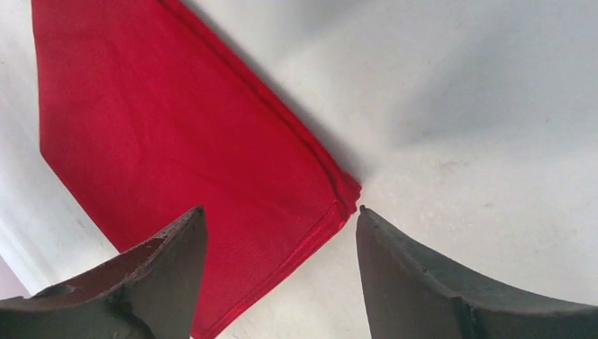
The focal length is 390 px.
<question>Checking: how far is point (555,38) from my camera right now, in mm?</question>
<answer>around 120 mm</answer>
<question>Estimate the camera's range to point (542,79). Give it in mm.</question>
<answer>around 126 mm</answer>
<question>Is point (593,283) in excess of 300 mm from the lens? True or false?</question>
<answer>false</answer>
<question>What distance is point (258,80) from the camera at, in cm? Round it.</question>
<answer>around 18 cm</answer>
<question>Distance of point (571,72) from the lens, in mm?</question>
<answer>around 121 mm</answer>
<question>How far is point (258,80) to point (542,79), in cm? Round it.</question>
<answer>around 11 cm</answer>
